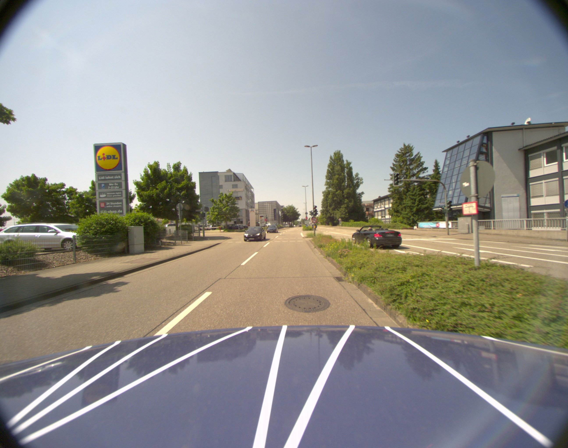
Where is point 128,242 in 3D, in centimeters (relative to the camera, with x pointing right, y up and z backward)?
(-821, -84, -1043)

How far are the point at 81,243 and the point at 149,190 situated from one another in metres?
11.9

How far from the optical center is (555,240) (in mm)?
14139

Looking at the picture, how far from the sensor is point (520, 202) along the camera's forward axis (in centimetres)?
2550

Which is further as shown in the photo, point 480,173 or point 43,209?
point 43,209

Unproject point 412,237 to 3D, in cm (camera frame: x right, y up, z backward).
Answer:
(1362, -116, -2136)

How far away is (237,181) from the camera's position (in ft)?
227

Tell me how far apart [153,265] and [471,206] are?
10.1 metres

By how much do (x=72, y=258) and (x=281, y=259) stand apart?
9.08 m

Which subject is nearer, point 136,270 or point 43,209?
point 136,270

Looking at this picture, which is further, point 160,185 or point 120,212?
point 160,185

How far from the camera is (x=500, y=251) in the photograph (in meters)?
10.1

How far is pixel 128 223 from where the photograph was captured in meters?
10.7

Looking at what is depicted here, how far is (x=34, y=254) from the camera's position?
7152 mm

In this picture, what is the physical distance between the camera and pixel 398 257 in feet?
30.6

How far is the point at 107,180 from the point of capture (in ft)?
47.0

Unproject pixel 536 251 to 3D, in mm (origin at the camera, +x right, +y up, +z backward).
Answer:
(12650, -1278, -10024)

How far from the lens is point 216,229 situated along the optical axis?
183 feet

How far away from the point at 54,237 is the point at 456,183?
148 ft

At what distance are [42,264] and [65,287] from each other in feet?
12.8

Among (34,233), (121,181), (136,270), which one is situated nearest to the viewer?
(136,270)

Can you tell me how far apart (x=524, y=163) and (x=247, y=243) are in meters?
36.0

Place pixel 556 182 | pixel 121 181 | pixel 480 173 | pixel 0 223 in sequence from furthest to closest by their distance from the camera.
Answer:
1. pixel 0 223
2. pixel 556 182
3. pixel 121 181
4. pixel 480 173
